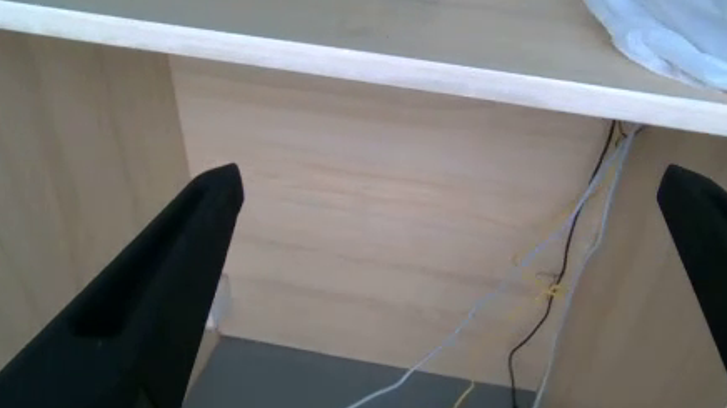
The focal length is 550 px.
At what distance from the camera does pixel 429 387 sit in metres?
1.138

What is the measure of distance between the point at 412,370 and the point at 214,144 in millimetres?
628

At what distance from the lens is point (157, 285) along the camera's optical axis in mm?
92

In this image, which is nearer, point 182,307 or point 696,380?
point 182,307

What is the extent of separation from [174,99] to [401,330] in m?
0.623

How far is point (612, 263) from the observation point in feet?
2.458

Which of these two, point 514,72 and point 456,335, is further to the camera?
point 456,335

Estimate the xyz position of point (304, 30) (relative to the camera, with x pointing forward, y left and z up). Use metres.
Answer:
(0.337, 0.036, 0.106)

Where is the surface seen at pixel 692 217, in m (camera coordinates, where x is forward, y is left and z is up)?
(0.110, -0.071, -0.003)

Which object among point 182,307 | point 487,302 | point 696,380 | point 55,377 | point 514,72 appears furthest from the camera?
point 487,302

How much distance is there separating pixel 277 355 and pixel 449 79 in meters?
1.024

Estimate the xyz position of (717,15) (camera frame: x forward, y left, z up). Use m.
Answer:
(0.261, -0.182, 0.097)

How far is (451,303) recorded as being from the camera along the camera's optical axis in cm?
105.0

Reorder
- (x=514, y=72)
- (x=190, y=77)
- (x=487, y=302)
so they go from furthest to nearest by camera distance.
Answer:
(x=487, y=302), (x=190, y=77), (x=514, y=72)

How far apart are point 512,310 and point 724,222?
939 millimetres

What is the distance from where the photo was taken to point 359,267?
3.452ft

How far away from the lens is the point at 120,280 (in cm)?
9.4

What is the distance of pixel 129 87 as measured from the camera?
79.1 cm

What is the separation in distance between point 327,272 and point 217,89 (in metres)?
0.410

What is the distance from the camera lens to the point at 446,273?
3.303ft

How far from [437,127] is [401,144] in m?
0.068

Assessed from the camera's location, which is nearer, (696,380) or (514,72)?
(514,72)

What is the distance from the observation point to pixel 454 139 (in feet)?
2.736
